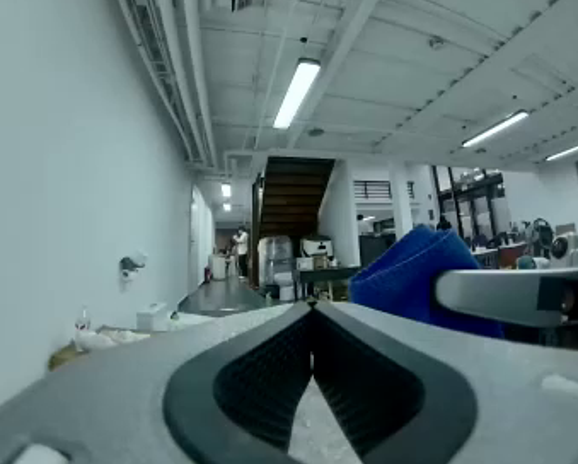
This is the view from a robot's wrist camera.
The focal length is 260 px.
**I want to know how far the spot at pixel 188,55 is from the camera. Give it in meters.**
1.92

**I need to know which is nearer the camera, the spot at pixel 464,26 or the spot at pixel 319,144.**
spot at pixel 464,26

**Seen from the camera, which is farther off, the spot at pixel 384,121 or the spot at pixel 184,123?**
spot at pixel 384,121

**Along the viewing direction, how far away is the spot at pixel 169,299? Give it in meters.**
3.20

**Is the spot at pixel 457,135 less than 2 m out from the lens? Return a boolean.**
False

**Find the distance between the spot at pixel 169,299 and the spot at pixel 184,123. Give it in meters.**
2.18

